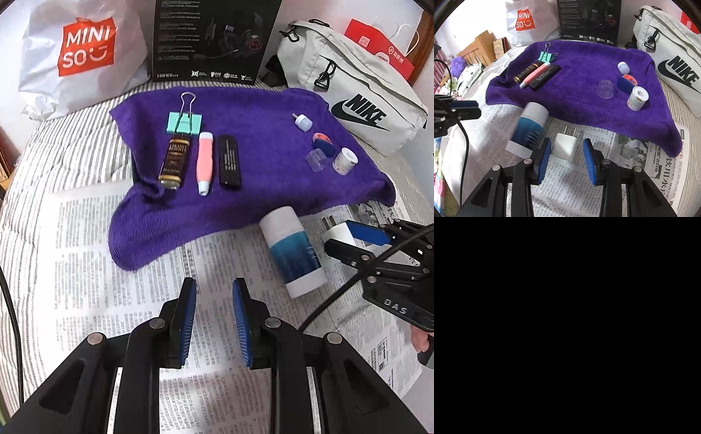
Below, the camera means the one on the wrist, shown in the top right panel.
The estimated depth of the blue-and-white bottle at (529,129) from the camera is 12 cm.
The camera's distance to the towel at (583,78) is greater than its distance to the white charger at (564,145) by 9 cm.
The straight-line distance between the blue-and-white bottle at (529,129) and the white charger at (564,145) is 5 cm.
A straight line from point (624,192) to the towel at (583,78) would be 21 cm long.
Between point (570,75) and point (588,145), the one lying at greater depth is point (570,75).
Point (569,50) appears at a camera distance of 26 cm.
